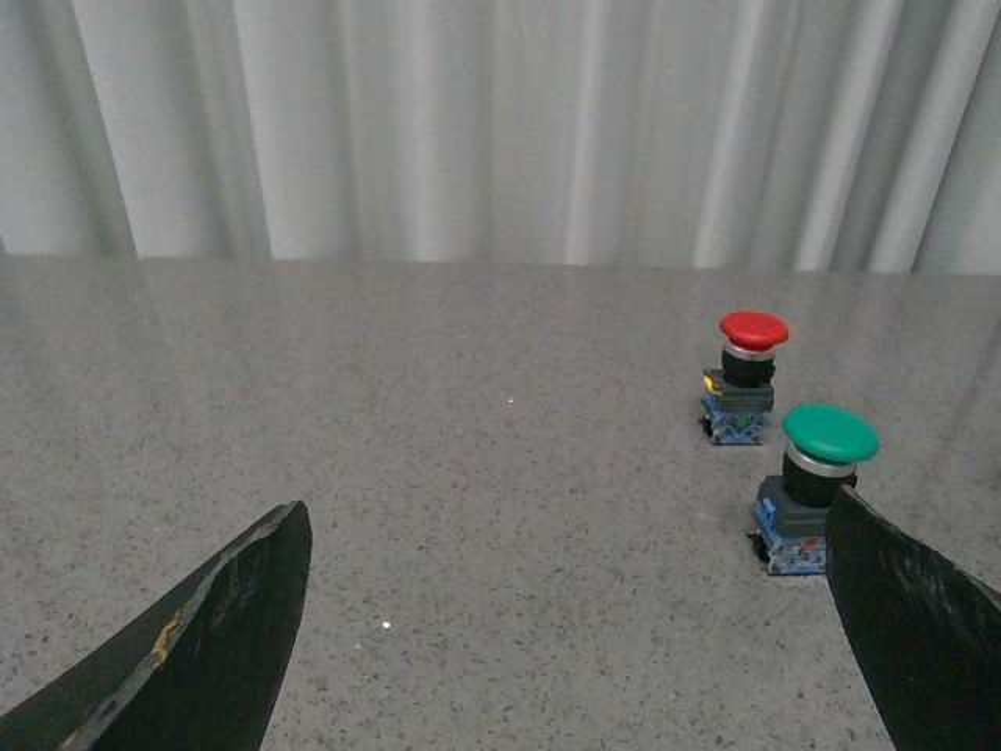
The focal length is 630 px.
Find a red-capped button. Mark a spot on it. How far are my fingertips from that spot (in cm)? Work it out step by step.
Where the fingertips would meet: pixel (563, 498), depth ~ 10.2 cm
Red-capped button: pixel (753, 329), depth ~ 35.6 cm
Ahead = object depth - fingertip depth = 35.6 - 10.2 = 25.4 cm
Right of the fingertips ~ 13.4 cm
Down from the fingertips ~ -5.0 cm
Total distance = sqrt(ahead**2 + right**2 + down**2) = sqrt(25.4**2 + 13.4**2 + (-5.0)**2) = 29.1 cm
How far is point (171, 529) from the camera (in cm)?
31.8
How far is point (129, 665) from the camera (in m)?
0.064
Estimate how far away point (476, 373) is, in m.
0.466
